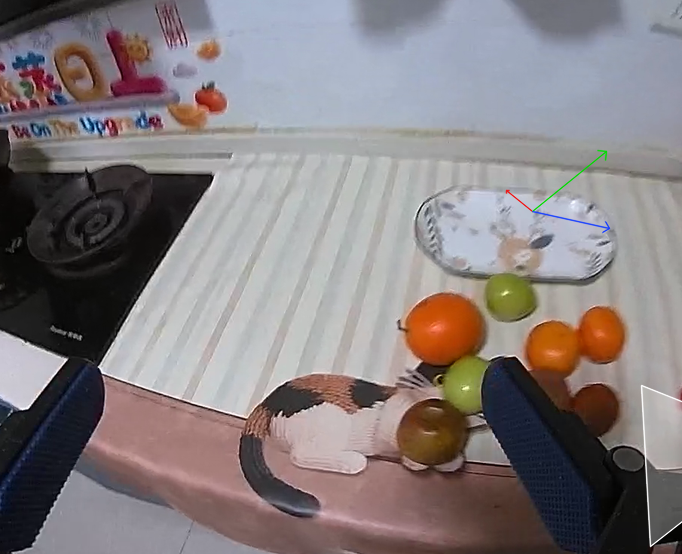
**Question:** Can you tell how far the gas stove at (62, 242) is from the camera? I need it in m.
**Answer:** 0.649m.

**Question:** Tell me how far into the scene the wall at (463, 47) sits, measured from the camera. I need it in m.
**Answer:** 0.548m.

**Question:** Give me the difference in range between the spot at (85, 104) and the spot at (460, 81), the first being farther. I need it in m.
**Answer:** 0.169m.

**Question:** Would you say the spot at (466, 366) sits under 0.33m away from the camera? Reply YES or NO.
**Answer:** NO.

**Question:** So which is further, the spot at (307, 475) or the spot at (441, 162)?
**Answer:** The spot at (441, 162).

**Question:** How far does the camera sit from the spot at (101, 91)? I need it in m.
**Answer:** 0.730m.

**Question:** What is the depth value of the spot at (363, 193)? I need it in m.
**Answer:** 0.668m.

